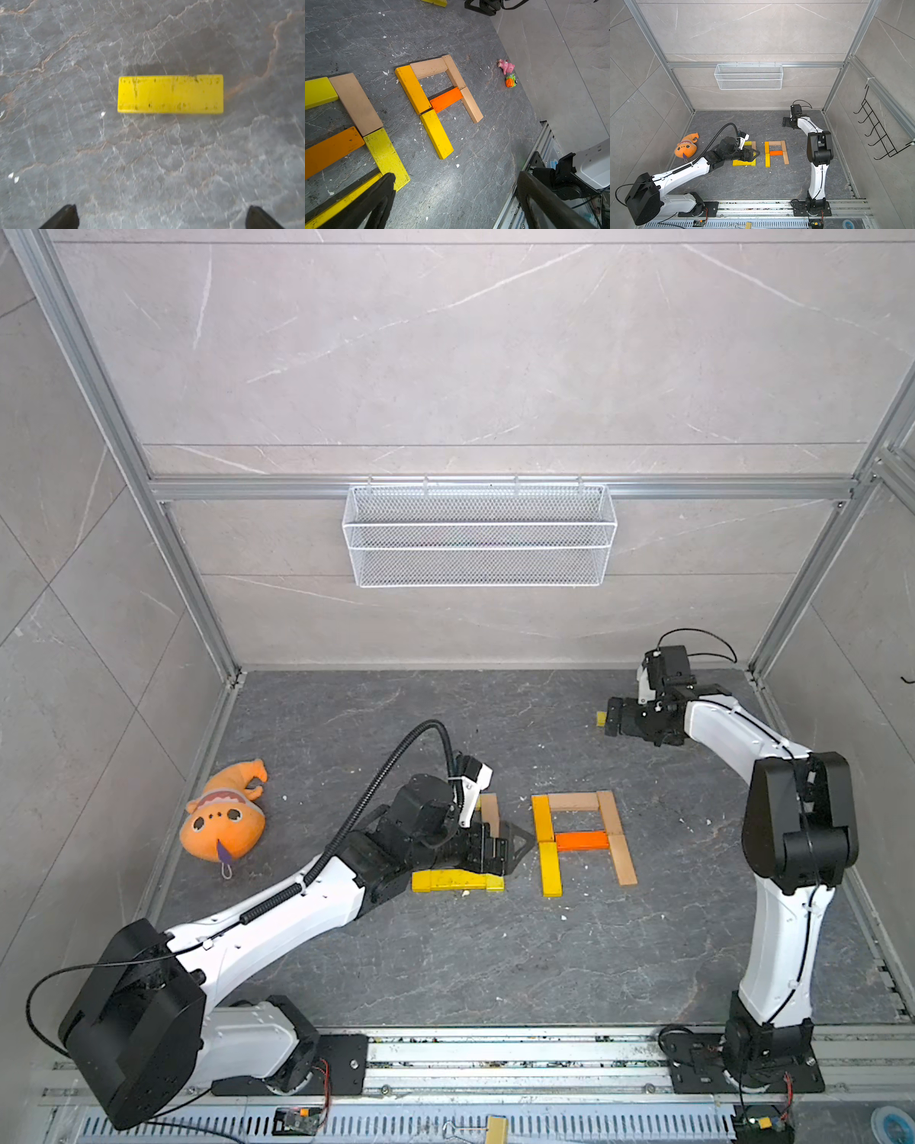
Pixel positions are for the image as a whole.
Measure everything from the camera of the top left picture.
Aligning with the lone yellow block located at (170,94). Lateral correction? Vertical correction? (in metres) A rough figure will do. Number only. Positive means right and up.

+0.00, +0.03

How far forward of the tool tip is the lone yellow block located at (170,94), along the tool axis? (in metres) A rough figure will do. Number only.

0.08

